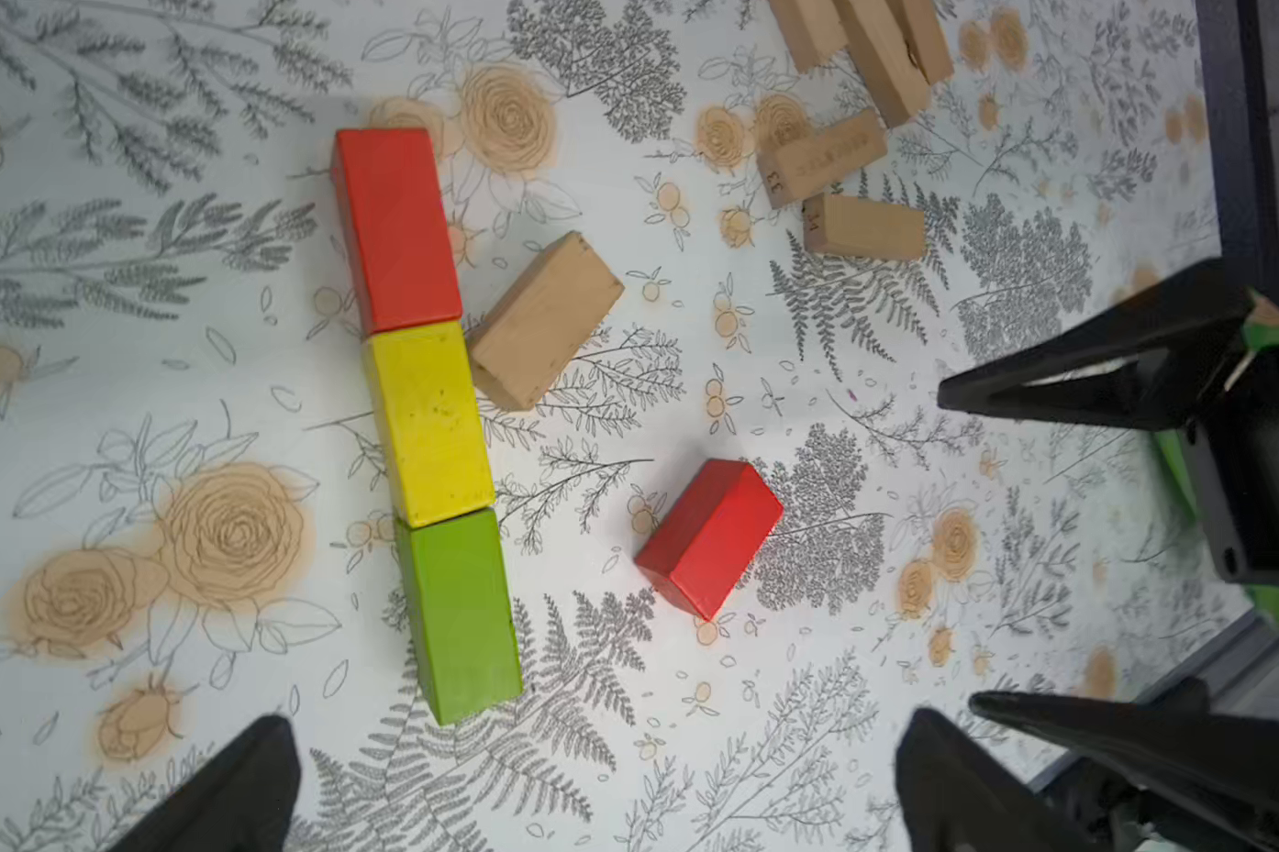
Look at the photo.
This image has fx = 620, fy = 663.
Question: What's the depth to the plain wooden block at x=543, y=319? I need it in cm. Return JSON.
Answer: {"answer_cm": 21.9}

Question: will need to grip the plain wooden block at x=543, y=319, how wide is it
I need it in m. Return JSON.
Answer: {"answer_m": 0.032}

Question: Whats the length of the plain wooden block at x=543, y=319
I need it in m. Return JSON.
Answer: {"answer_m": 0.063}

